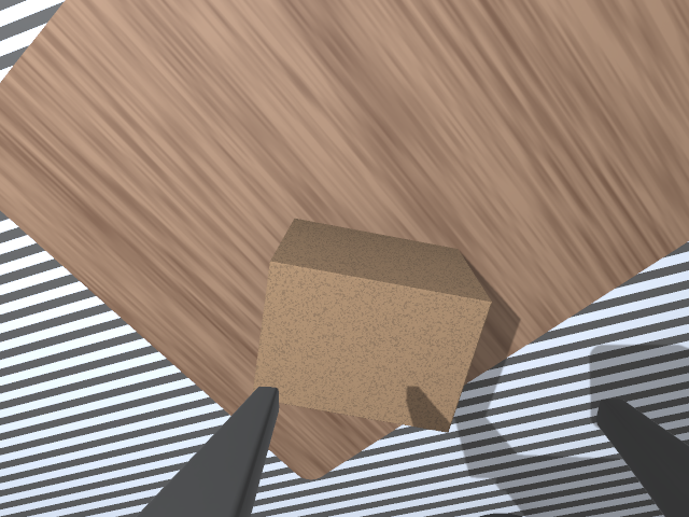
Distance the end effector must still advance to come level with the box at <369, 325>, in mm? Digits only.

100

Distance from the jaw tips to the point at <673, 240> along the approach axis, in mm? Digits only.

183

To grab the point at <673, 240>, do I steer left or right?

right

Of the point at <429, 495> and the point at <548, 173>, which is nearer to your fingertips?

point at <548, 173>

